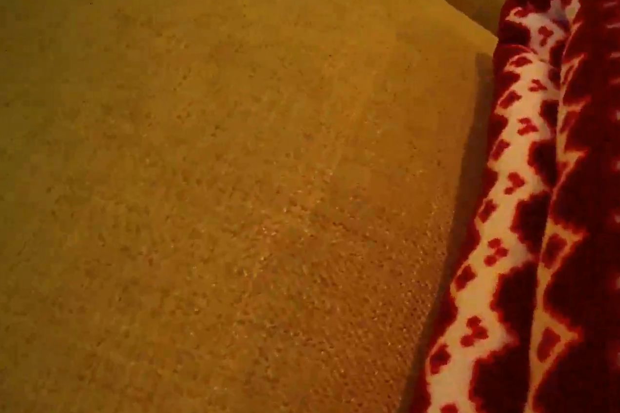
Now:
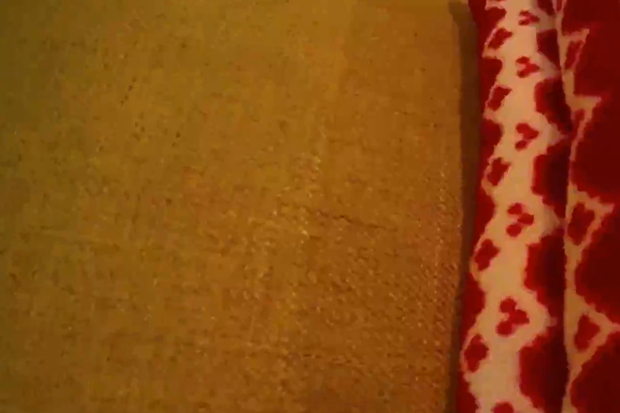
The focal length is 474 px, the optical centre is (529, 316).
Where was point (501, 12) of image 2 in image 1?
[516, 77]
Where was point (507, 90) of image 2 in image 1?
[507, 144]
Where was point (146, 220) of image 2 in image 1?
[176, 192]
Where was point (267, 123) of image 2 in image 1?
[295, 132]
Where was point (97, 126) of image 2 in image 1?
[151, 100]
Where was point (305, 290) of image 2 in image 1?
[296, 279]
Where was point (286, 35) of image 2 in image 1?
[328, 57]
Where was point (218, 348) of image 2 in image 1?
[214, 311]
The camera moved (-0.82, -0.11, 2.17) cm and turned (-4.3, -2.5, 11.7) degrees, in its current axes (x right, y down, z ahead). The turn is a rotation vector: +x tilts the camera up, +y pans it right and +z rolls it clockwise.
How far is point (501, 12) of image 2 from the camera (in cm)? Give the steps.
Match in image 1: (516, 77)
Lens distortion: too large to triangulate
Depth by eye ~ 14.9 cm
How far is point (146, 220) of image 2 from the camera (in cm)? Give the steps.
Match in image 1: (176, 192)
Lens distortion: too large to triangulate
Depth by eye ~ 9.8 cm
